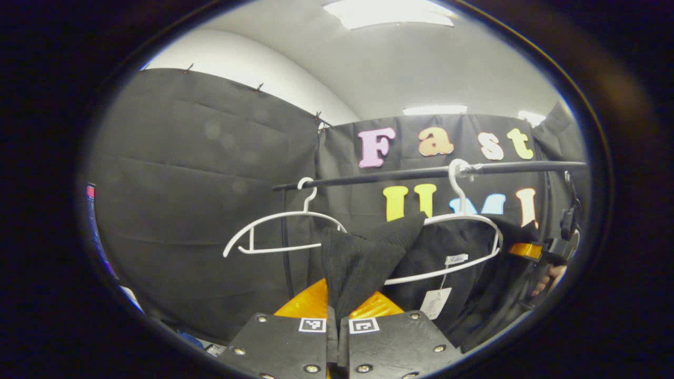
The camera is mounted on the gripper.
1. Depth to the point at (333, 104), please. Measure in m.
Looking through the camera, the point at (333, 104) is about 2.26 metres away.
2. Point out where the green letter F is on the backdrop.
The F at the upper left of the lettering is pinkish purple, not green.
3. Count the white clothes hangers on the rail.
There are two white hangers on the rail.
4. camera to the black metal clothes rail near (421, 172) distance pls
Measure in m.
As far as I can tell, the black metal clothes rail near (421, 172) is 0.26 metres from the camera.
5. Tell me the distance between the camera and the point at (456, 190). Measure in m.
The z-distance from the camera to the point at (456, 190) is 0.20 metres.
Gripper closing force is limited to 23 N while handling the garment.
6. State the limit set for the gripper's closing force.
23 N
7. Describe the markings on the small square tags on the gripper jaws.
The tags have black and white blocky code patterns.
